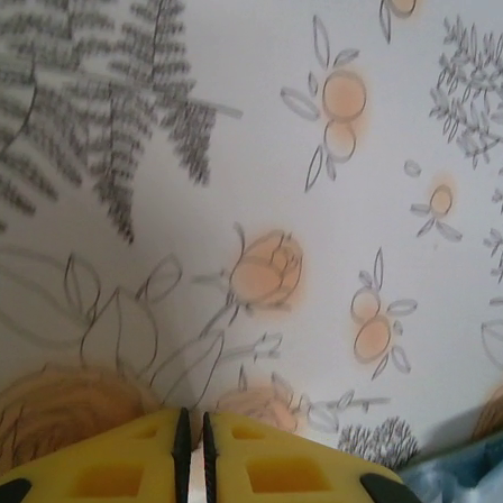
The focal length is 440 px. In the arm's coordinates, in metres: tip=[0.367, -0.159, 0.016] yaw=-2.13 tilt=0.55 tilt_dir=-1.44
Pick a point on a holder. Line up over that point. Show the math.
Holder: at (497, 494)
Where the gripper would land: (195, 430)
Error right in the picture ≈ 0.088 m
Error up in the picture ≈ -0.033 m
Picture right, in the arm's axes = (cos(yaw), sin(yaw)) = (cos(-2.13), sin(-2.13)) = (-0.531, -0.848)
Picture up, in the arm's axes = (-sin(yaw), cos(yaw)) = (0.848, -0.531)
Move = error right × picture right + error up × picture up = 0.088 × (-0.531, -0.848) + (-0.033) × (0.848, -0.531) = (-0.075, -0.057) m
Goal = tip + move = (0.367, -0.159) + (-0.075, -0.057) = (0.292, -0.216) m
Distance to move = √((-0.075)² + (-0.057)²) = 0.094 m
Lined up to begin with (within 0.02 m)? 0.094 ≥ 0.02, so no
